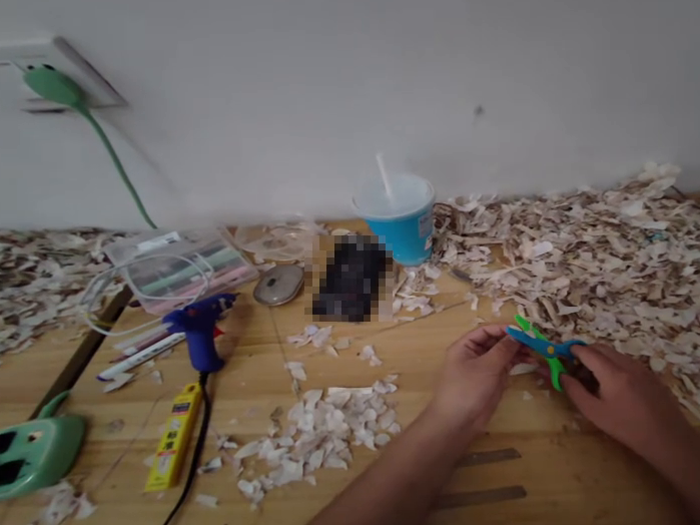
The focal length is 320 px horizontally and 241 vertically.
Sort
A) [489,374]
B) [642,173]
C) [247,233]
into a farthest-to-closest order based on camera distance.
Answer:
1. [247,233]
2. [642,173]
3. [489,374]

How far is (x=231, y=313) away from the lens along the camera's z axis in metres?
0.50

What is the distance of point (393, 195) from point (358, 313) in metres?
0.21

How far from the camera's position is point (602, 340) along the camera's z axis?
0.30 meters

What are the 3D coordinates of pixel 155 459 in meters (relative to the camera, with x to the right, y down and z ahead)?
(-0.195, 0.272, 0.372)

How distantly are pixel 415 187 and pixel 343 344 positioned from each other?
26.6 cm

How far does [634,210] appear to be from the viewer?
0.36m

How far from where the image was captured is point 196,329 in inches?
16.55

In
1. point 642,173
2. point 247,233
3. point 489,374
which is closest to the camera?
point 489,374

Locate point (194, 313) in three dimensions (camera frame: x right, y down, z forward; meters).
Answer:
(-0.173, 0.080, 0.424)

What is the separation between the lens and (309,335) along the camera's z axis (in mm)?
432

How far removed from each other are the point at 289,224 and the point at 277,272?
133 millimetres

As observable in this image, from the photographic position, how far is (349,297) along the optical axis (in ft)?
1.48

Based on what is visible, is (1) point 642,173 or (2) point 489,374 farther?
(1) point 642,173

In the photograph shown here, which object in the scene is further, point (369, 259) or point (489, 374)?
point (369, 259)

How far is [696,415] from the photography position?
22.7 centimetres

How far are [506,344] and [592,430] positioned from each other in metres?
0.15

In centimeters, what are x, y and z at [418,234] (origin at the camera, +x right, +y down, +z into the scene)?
(8.3, -4.5, 38.3)

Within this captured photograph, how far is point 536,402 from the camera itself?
0.937ft

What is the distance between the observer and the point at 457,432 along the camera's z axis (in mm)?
241

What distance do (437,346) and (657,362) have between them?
0.805 ft

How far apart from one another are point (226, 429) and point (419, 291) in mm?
302
